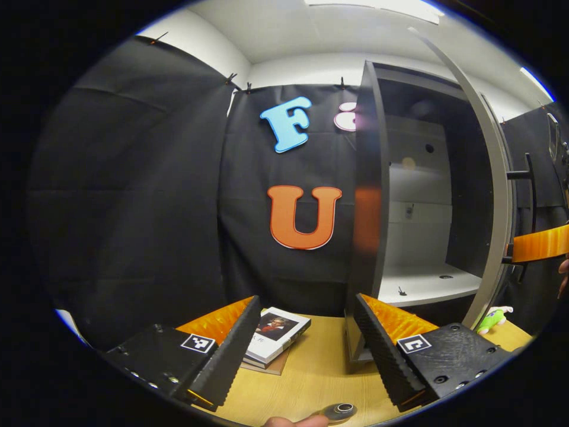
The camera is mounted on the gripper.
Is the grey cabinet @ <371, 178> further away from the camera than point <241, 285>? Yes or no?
no
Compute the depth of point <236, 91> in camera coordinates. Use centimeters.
90.0 cm
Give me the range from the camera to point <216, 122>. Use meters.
0.770 m
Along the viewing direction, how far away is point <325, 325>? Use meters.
0.623 m
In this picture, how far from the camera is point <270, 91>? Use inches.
34.8 in
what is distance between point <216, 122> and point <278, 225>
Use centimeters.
62.6 cm
